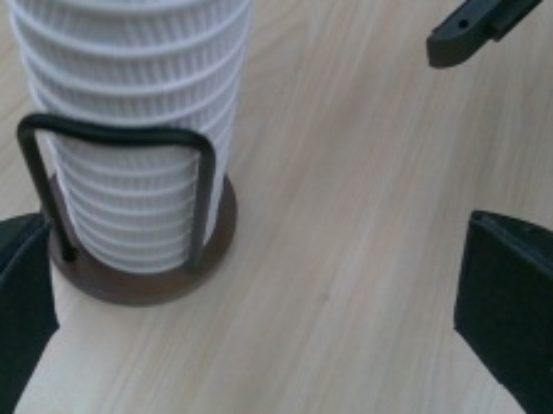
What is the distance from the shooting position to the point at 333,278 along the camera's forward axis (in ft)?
0.994

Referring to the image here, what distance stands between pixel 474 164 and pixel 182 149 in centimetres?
24.6

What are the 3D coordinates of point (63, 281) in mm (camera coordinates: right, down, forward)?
(-111, 39, 267)

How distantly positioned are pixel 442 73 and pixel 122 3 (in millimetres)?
326

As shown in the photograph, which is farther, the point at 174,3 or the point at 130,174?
the point at 130,174

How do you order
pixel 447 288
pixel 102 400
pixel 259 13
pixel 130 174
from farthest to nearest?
1. pixel 259 13
2. pixel 447 288
3. pixel 102 400
4. pixel 130 174

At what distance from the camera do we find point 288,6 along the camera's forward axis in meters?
0.423

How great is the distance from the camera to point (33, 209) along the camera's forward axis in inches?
11.21

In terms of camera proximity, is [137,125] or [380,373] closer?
[137,125]

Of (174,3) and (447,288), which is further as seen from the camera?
(447,288)

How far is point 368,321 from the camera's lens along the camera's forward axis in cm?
29.4

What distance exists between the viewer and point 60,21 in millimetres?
141

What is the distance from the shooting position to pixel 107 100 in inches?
6.39

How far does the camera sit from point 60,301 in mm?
261

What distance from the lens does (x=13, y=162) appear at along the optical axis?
29.9 centimetres

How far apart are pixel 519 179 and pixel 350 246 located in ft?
0.439

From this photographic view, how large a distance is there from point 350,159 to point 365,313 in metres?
0.103

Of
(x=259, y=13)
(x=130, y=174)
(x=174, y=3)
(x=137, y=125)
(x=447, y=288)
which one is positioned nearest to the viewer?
(x=174, y=3)

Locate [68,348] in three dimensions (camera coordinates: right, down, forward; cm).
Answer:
(-10.2, 6.9, 25.0)

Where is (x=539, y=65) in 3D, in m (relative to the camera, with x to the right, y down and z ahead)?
(0.200, -0.109, 0.443)

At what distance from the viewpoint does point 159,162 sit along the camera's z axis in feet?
0.621

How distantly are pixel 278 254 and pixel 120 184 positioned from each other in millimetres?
126

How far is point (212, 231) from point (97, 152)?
113 mm
